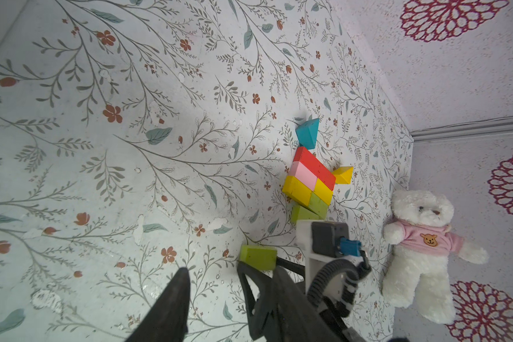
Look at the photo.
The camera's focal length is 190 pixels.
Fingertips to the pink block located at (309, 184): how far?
30.4 centimetres.

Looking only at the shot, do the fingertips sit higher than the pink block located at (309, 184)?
No.

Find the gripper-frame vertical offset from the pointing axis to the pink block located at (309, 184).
Down: 10.3 centimetres.

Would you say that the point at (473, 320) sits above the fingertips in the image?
No.

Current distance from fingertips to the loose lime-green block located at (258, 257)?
20.7 centimetres.

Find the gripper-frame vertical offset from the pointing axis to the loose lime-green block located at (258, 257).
Down: 15.2 centimetres.

